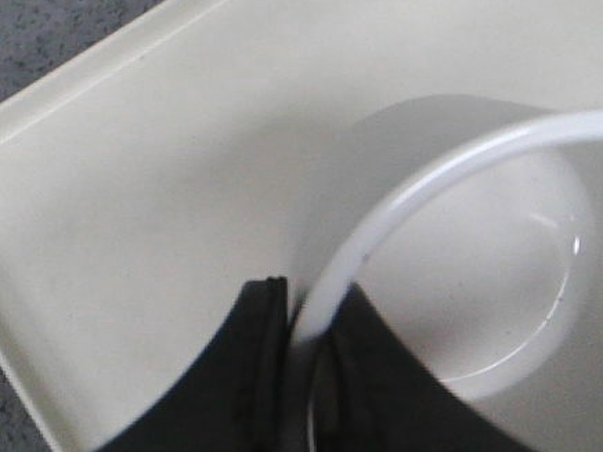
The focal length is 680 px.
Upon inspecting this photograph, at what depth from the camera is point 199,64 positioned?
280mm

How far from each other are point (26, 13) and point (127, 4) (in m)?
0.04

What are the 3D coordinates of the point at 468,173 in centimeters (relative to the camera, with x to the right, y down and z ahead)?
(2.4, -0.8, 9.9)

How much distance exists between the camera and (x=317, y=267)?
104mm

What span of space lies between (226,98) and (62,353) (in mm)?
119

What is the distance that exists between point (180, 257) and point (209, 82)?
0.07m

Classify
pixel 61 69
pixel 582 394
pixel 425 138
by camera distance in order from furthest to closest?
pixel 61 69, pixel 582 394, pixel 425 138

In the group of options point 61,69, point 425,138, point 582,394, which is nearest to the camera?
point 425,138

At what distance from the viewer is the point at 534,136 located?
0.322 ft

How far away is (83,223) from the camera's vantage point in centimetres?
27.1

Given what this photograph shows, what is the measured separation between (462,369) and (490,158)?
4.34 inches

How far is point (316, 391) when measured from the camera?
10.7cm

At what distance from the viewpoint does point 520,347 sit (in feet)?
0.63

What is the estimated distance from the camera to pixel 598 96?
0.29 meters

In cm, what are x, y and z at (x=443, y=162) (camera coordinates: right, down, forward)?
(2.0, -0.9, 9.7)

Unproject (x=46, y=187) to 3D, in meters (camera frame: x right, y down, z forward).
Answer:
(-0.102, -0.016, 0.271)

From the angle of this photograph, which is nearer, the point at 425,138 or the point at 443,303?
the point at 425,138

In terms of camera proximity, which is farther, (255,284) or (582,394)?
(582,394)

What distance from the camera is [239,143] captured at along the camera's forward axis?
27.8 centimetres

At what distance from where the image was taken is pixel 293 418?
0.348ft

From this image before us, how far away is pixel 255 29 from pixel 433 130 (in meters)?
0.12

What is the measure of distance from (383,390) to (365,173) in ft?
0.12

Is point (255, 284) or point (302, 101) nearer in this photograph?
point (255, 284)
